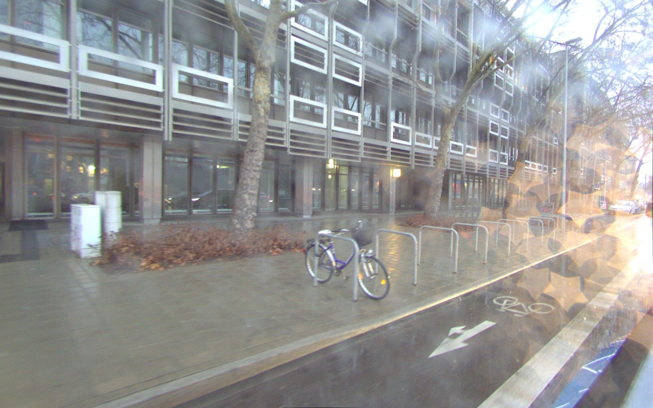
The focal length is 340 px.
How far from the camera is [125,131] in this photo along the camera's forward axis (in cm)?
1171

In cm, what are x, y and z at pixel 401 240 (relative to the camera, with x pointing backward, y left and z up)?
(-1058, -248, -123)

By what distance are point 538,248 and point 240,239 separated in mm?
8884

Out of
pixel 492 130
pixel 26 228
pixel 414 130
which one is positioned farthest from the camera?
pixel 492 130

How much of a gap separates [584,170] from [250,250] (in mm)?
52742

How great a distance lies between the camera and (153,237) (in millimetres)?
7390

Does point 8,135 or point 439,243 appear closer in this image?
point 439,243

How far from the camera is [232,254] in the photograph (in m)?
7.41

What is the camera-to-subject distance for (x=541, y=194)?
4530 centimetres

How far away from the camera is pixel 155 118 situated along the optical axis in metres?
10.9

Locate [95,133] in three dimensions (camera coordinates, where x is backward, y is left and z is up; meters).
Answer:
(-11.88, 7.99, 2.27)

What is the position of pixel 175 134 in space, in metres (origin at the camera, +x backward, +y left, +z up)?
(-12.37, 5.37, 2.32)

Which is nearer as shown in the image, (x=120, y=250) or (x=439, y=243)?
(x=120, y=250)

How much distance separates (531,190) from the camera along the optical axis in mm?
41919

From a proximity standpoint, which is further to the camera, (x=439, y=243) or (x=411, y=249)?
(x=439, y=243)

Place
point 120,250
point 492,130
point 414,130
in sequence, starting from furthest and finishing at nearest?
point 492,130, point 414,130, point 120,250

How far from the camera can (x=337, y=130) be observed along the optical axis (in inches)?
718

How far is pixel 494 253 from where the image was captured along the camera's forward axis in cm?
902

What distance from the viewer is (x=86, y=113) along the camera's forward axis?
34.5 ft

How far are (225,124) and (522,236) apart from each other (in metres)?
12.3

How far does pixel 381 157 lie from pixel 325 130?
4.41 meters

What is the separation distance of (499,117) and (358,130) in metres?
19.9

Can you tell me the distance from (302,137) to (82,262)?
11569 millimetres
